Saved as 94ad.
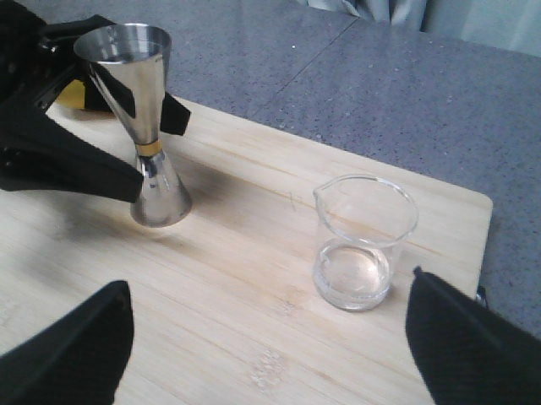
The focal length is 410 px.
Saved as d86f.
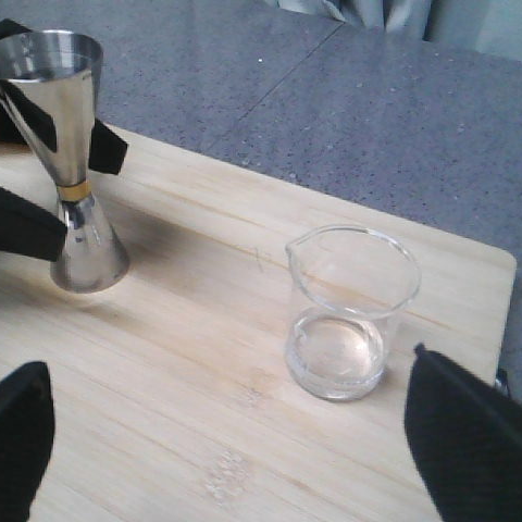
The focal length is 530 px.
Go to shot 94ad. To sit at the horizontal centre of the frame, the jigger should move right.
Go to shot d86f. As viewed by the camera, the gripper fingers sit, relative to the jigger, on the right.
